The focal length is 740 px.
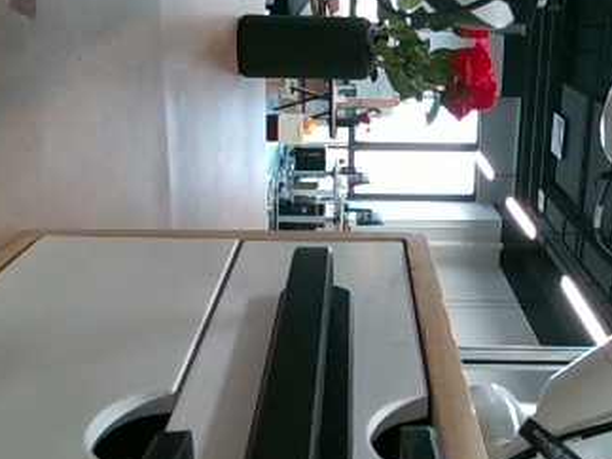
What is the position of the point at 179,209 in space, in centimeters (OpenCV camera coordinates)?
(-12.5, -2.1, 73.5)

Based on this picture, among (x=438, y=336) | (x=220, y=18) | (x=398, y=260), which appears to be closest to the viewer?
(x=438, y=336)

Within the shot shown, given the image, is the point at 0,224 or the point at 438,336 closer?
the point at 438,336

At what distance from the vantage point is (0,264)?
0.347 meters

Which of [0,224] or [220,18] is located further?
[220,18]

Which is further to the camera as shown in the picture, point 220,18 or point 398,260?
point 220,18

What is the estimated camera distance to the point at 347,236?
37.6 centimetres

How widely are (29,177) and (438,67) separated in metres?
0.755

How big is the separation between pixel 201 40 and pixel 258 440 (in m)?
0.714

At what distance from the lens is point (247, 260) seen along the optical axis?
13.62 inches

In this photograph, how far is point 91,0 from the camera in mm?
477

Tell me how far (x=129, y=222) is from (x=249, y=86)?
2.269 ft

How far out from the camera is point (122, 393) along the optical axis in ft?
0.788

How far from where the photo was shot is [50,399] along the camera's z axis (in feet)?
0.782

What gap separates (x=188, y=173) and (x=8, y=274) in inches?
17.37

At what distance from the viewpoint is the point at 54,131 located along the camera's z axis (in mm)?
425

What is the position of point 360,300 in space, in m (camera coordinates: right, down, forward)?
(0.023, 0.029, 0.303)

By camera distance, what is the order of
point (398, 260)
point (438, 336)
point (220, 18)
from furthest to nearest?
point (220, 18) → point (398, 260) → point (438, 336)

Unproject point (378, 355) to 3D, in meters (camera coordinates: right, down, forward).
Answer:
(0.026, 0.044, 0.260)

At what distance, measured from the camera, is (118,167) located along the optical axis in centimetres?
54.1

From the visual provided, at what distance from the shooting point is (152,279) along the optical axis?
32.6 cm

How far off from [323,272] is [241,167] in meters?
0.934

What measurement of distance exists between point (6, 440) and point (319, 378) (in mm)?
98
